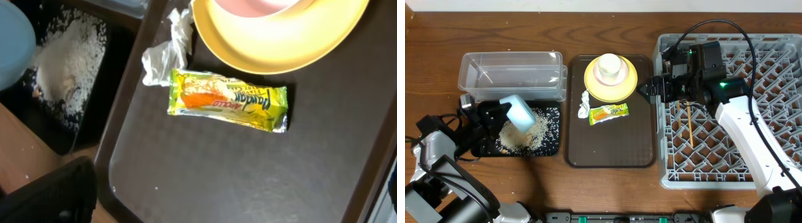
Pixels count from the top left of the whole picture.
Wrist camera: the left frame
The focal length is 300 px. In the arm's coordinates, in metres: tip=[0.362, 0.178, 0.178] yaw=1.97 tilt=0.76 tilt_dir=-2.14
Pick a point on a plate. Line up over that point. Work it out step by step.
Plate: at (343, 9)
Spot straight below the gripper: (341, 147)
Gap right in the picture ≈ 0.010 m
Gap up in the picture ≈ 0.118 m
Picture right, in the arm's axes = (cos(yaw), sin(yaw)) = (cos(1.97), sin(1.97)) = (-0.389, 0.921)
Picture up, in the arm's axes = (-sin(yaw), cos(yaw)) = (-0.921, -0.389)
Move = gap right × picture right + gap up × picture up = 0.010 × (-0.389, 0.921) + 0.118 × (-0.921, -0.389) = (-0.113, -0.037) m
Target = tip + move = (0.362, 0.178) + (-0.113, -0.037) = (0.249, 0.141) m
Distance to move = √((-0.113)² + (-0.037)²) = 0.119 m
Lined up before the move (within 0.02 m)? 0.119 ≥ 0.02, so no
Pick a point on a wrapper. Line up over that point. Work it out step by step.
Wrapper: at (228, 100)
Spot straight below the gripper: (341, 147)
Gap right in the picture ≈ -0.107 m
Gap up in the picture ≈ 0.043 m
Picture right, in the arm's axes = (cos(yaw), sin(yaw)) = (cos(1.97), sin(1.97)) = (-0.389, 0.921)
Picture up, in the arm's axes = (-sin(yaw), cos(yaw)) = (-0.921, -0.389)
Move = gap right × picture right + gap up × picture up = -0.107 × (-0.389, 0.921) + 0.043 × (-0.921, -0.389) = (0.002, -0.115) m
Target = tip + move = (0.362, 0.178) + (0.002, -0.115) = (0.364, 0.063) m
Distance to move = √(0.002² + (-0.115)²) = 0.115 m
Lined up before the move (within 0.02 m)? 0.115 ≥ 0.02, so no
